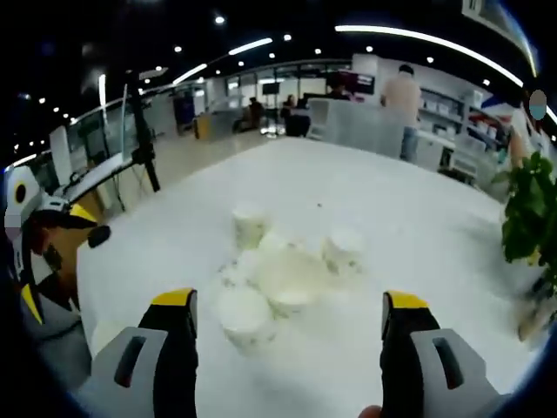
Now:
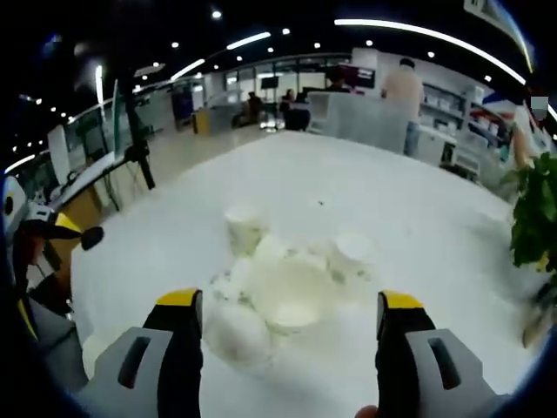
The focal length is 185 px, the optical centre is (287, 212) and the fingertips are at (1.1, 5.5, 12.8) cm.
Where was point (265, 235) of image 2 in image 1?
[267, 232]
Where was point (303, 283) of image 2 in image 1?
[301, 271]
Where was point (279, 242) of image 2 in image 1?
[280, 237]
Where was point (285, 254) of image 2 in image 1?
[286, 247]
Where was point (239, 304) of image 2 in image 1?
[246, 287]
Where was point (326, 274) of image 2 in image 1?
[322, 264]
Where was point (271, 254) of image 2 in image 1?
[274, 247]
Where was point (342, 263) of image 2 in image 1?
[335, 254]
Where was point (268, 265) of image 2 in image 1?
[271, 255]
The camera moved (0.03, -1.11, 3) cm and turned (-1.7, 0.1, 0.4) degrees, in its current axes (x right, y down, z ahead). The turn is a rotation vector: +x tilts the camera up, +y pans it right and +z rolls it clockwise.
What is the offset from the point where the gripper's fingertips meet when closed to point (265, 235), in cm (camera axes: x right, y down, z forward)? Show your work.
Same point in image 1: (267, 232)
Lens distortion: small
Corrected for the turn = (267, 232) rotated by (1.7, -0.1, -0.4) degrees = (267, 227)
Parallax in y = 227 - 235 = -8 px, too small to triangulate
Depth by eye ≈ 23.0 cm
Right of the camera ≈ -2.9 cm
Down from the camera ≈ 2.9 cm
From the fingertips = (right, down, depth) - fingertips = (-2.9, 2.9, 23.0) - (1.1, 5.5, 12.8) = (-4.0, -2.6, 10.2) cm
Would closing now pinch that exact spot? no
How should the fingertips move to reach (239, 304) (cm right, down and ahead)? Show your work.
Same point in image 1: (246, 287)
Lens distortion: too large to triangulate
Depth by eye ≈ 14.5 cm
Right of the camera ≈ -4.2 cm
Down from the camera ≈ 8.1 cm
From the fingertips = (right, down, depth) - fingertips = (-4.2, 8.1, 14.5) - (1.1, 5.5, 12.8) = (-5.3, 2.6, 1.7) cm
Would closing now pinch that exact spot? no
